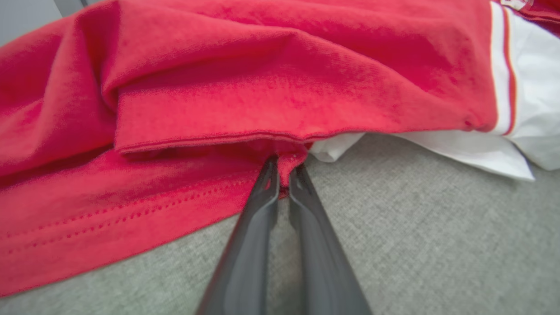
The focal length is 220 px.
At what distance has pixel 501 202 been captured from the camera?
0.301 feet

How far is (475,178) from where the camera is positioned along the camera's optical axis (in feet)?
0.333

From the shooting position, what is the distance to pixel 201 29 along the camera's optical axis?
2.93 inches

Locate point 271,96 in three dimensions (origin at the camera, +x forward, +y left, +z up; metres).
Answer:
(0.087, 0.003, 0.024)

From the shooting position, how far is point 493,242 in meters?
0.081

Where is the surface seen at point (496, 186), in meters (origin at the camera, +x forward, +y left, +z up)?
(0.098, -0.099, -0.014)

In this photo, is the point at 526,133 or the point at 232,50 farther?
the point at 526,133

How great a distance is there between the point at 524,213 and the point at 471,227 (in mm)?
27

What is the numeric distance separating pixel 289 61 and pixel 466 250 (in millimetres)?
99

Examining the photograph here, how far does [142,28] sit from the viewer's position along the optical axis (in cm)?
7.4

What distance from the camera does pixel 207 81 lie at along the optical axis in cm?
8.3

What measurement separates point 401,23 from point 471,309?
0.354 ft

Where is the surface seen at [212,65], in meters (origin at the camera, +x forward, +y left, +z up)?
(0.080, 0.025, 0.034)

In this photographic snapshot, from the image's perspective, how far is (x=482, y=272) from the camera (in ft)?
0.243

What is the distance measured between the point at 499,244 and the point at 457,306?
0.032 m

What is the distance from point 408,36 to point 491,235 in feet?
0.283

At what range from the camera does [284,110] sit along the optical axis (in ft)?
0.283

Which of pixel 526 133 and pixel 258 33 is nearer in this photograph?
pixel 258 33

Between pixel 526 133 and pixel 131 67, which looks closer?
pixel 131 67

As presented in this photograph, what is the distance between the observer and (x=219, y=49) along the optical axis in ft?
0.250

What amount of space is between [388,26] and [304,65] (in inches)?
1.54
